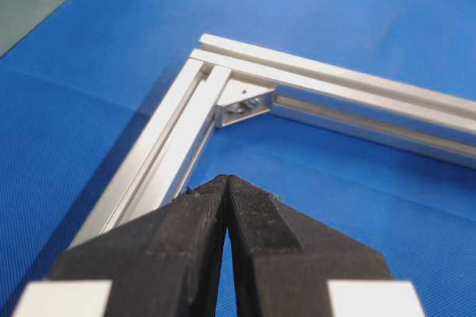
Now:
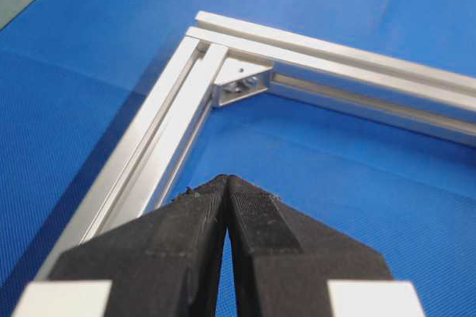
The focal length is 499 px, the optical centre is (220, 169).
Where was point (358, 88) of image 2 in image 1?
[358, 110]
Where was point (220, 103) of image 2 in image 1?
[223, 124]
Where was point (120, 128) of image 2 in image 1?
[125, 147]
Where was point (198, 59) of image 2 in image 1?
[202, 81]
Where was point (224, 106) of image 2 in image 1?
[227, 126]
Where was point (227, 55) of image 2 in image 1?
[230, 77]
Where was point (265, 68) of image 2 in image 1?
[267, 90]
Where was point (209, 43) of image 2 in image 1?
[213, 65]
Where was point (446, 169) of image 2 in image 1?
[446, 190]
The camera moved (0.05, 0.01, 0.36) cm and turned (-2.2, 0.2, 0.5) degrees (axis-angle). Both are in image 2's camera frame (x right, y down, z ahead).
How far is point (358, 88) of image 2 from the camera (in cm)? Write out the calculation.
Same point in image 1: (358, 110)
Lens distortion: small
Corrected for the turn = (358, 110) rotated by (2.2, -0.2, -0.5) degrees = (356, 89)
Disparity in x = 356 − 358 = -2 px, too small to triangulate
Depth ≈ 25.0 cm
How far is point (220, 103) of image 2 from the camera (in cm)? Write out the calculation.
Same point in image 1: (223, 124)
Lens distortion: small
Corrected for the turn = (223, 124) rotated by (2.2, -0.2, -0.5) degrees = (221, 105)
Disparity in y = 105 − 103 = 2 px, too small to triangulate
Depth ≈ 25.5 cm
